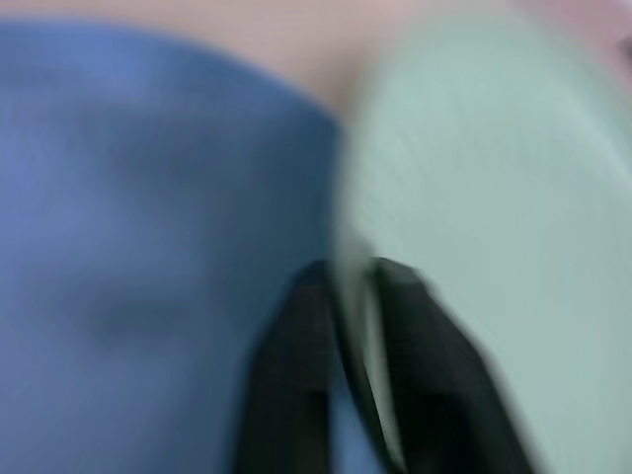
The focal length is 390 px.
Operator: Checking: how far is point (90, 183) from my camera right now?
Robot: approx. 113 millimeters
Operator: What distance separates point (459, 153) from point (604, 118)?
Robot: approx. 113 millimeters
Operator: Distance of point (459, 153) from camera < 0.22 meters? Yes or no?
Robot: yes
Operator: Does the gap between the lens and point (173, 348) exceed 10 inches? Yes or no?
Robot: no
